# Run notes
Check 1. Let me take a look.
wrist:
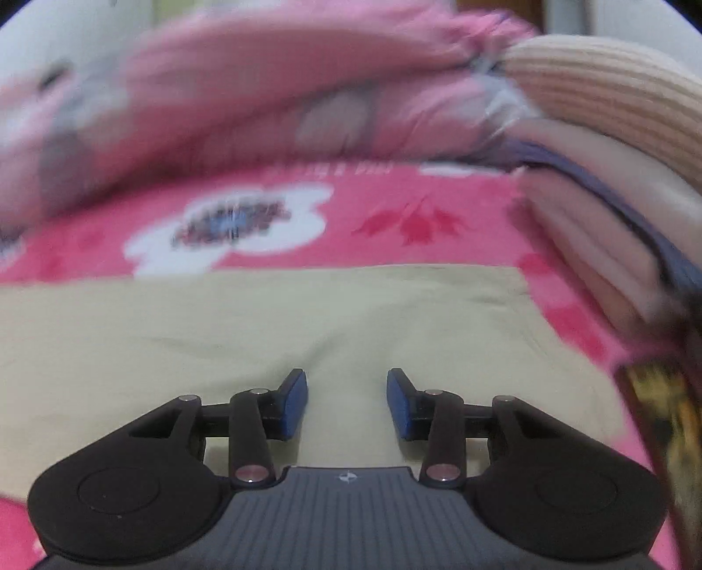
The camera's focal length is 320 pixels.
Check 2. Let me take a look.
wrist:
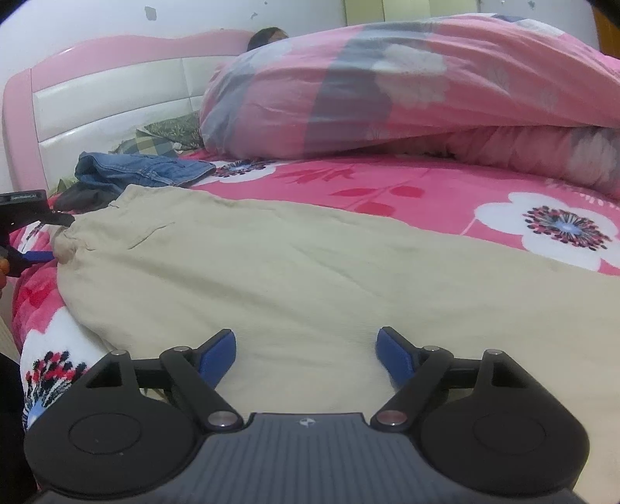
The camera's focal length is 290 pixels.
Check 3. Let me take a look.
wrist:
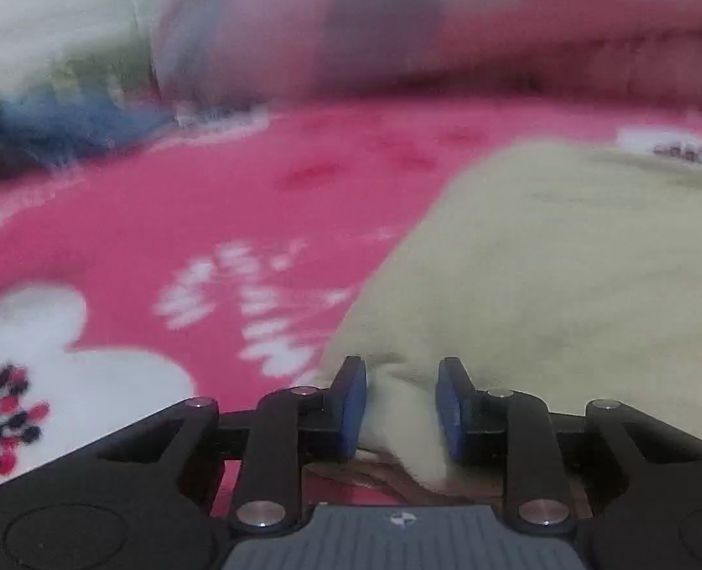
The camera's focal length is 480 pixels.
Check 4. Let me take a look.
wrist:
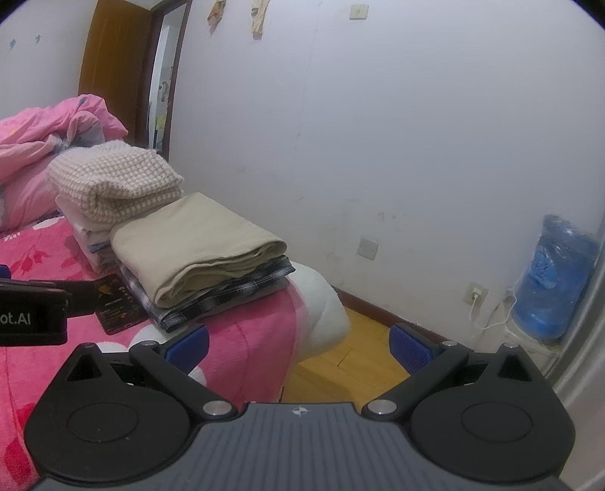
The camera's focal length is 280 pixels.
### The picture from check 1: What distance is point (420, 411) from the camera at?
9.3 centimetres.

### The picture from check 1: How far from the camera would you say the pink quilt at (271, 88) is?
42.8 centimetres.

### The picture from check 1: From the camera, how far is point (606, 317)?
20.9 centimetres.

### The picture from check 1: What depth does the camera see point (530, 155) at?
30.0 centimetres.

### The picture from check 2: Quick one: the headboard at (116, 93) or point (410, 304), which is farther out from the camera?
The headboard at (116, 93).

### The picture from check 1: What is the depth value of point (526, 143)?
29.0 centimetres.

